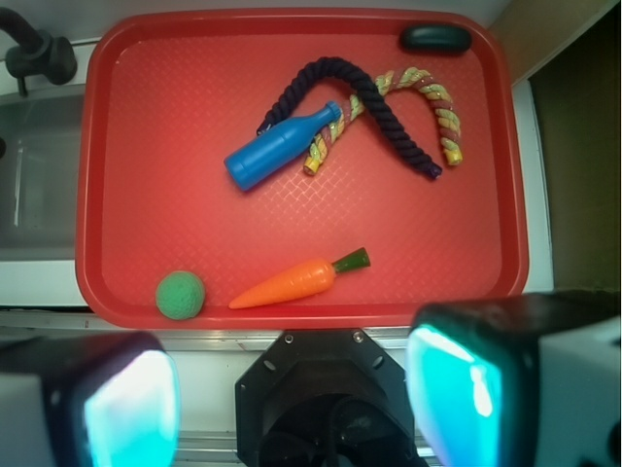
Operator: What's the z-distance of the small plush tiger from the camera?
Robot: I can't find the small plush tiger in this picture.
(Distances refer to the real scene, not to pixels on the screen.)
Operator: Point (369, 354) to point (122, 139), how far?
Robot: 28.2 centimetres
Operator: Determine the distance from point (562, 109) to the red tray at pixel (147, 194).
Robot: 39.7 centimetres
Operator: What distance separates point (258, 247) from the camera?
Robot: 28.0 centimetres
